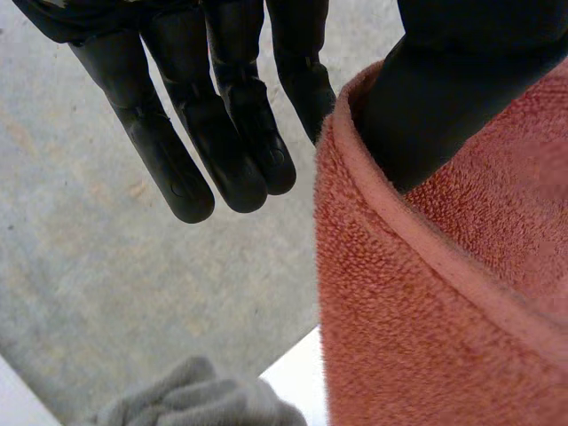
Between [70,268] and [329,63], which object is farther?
[329,63]

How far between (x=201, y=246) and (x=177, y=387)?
0.977 ft

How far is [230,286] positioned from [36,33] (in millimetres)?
545

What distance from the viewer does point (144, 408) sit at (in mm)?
333

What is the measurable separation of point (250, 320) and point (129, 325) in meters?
0.214

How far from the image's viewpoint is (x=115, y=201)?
60.5 cm

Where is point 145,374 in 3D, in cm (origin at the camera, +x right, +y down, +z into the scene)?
(-24.6, 28.0, 60.9)

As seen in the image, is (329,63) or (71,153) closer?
(71,153)

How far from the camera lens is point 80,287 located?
58.7 centimetres

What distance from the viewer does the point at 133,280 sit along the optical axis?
0.608 meters

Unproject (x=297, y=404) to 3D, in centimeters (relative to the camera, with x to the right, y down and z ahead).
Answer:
(1.9, 27.4, 50.3)

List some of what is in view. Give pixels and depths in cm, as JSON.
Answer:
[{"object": "grey cloth", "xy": [196, 400], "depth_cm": 35.5}]

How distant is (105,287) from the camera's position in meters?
0.597

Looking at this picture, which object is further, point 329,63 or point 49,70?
point 329,63

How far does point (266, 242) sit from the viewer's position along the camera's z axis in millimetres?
671

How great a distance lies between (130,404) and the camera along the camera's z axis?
329 millimetres

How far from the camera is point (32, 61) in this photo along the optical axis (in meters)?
0.578

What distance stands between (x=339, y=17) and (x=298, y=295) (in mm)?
583
